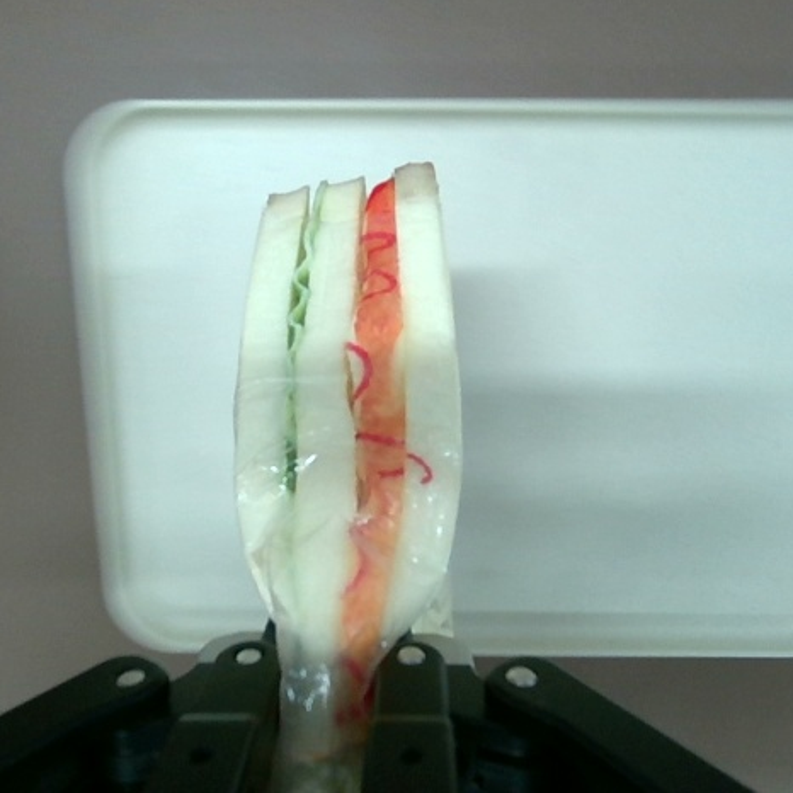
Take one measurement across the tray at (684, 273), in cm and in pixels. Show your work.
True size ≈ 27.3 cm
Edges: (496, 101), (496, 654)
Size in the image = 654 − 101 = 553 px
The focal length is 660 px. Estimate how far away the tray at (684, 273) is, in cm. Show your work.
Distance = focal length × true size ÷ size in the image = 660 × 27.3 ÷ 553 = 32.6 cm
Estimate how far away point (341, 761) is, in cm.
11.1
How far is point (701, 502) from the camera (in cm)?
32.9
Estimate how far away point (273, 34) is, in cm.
29.2
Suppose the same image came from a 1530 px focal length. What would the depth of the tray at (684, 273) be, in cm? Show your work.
Distance = focal length × true size ÷ size in the image = 1530 × 27.3 ÷ 553 = 75.5 cm
